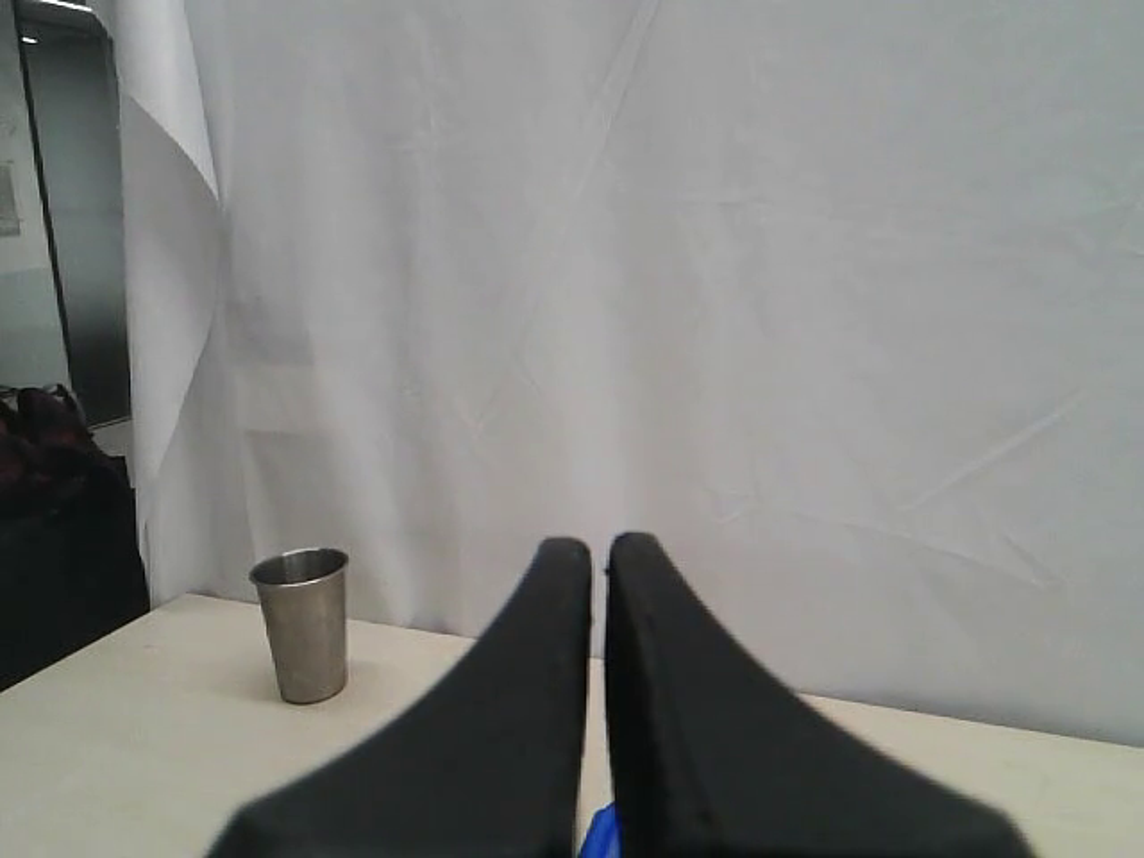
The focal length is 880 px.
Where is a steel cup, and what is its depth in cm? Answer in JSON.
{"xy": [304, 624], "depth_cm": 81.9}
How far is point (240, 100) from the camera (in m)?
0.93
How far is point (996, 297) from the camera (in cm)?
69.3
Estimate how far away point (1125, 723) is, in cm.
71.2
